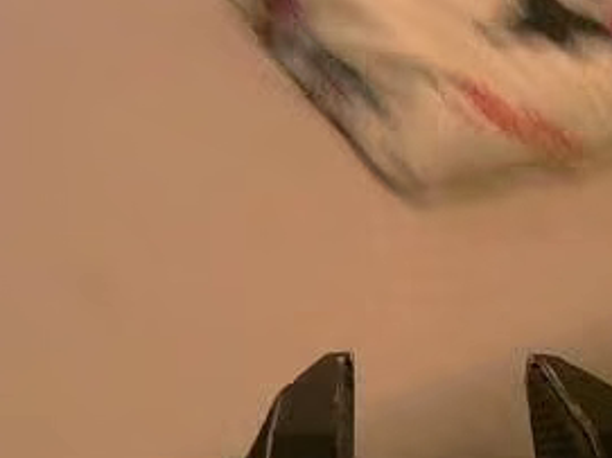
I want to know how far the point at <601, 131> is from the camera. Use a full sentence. The estimated depth of the point at <601, 131> from the camera is 76.0 cm.
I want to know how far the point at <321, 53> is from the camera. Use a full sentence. The estimated depth of the point at <321, 53> from the camera is 75.8 cm.
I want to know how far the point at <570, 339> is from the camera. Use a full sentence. The estimated depth of the point at <570, 339> from the camera is 64.9 cm.
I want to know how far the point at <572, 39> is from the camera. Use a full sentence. The estimated depth of the point at <572, 39> from the camera is 77.0 cm.
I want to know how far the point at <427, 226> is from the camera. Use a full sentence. The estimated depth of the point at <427, 226> from the camera is 68.9 cm.
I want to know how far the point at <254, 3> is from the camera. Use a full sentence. The estimated depth of the point at <254, 3> from the camera is 85.4 cm.
